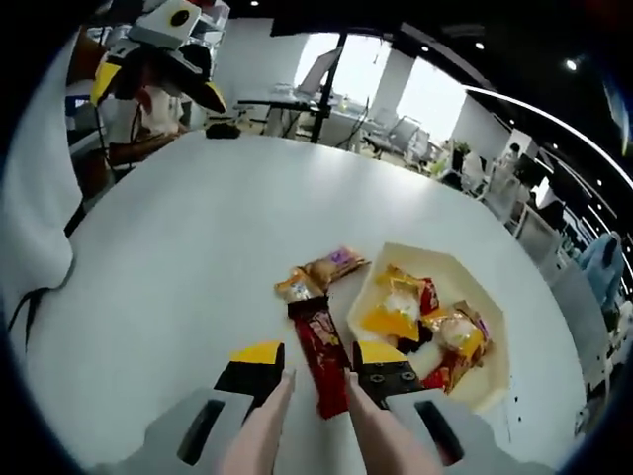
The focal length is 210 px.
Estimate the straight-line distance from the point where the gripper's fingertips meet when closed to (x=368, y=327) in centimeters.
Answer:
4.4

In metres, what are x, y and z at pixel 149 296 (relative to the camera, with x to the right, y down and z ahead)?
(-0.151, 0.045, 0.136)

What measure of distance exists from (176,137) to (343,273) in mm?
1027

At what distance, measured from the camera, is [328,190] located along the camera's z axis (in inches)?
13.83

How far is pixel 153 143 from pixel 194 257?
34.87 inches

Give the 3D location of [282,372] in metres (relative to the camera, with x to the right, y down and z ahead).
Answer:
(-0.017, 0.057, 0.081)

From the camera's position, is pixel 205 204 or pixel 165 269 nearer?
pixel 165 269

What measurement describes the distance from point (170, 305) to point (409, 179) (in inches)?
24.55

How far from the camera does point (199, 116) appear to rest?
105.47 inches

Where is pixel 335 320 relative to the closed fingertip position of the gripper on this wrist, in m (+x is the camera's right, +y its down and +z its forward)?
(0.002, 0.007, 0.039)

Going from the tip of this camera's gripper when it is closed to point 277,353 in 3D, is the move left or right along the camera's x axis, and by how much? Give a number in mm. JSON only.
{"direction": "left", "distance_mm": 31}

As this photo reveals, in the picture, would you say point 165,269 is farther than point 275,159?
No

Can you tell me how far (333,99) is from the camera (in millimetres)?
2022

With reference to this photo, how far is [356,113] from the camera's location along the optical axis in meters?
1.965

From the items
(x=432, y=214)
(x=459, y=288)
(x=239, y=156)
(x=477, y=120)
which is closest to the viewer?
(x=459, y=288)

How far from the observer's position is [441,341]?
0.158 meters

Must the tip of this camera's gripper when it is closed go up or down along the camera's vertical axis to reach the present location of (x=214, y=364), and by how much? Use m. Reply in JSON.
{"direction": "down", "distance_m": 0.030}

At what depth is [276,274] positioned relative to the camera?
196 mm

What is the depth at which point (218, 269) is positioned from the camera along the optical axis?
0.181 metres

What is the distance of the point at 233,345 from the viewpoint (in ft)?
0.442

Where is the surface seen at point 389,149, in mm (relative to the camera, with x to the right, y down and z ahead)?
(844, -1169, 2280)

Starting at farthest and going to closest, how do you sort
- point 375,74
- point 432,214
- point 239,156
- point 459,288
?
point 375,74
point 432,214
point 239,156
point 459,288

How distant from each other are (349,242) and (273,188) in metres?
0.149

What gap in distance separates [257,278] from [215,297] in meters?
0.044

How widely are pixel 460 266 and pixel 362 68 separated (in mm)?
4807

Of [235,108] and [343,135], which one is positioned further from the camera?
[235,108]

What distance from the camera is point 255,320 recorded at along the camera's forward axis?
156 mm
